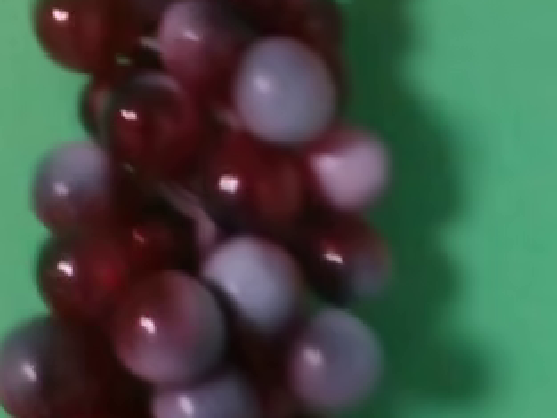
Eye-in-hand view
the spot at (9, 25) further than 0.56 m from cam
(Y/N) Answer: N
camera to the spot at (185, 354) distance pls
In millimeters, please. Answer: 179 mm
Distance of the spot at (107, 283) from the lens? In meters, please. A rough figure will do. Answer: 0.19 m
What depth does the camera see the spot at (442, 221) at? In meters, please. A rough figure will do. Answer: 0.23 m
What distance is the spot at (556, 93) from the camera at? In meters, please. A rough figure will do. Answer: 0.23 m
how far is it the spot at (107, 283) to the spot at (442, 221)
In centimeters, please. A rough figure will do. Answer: 8 cm
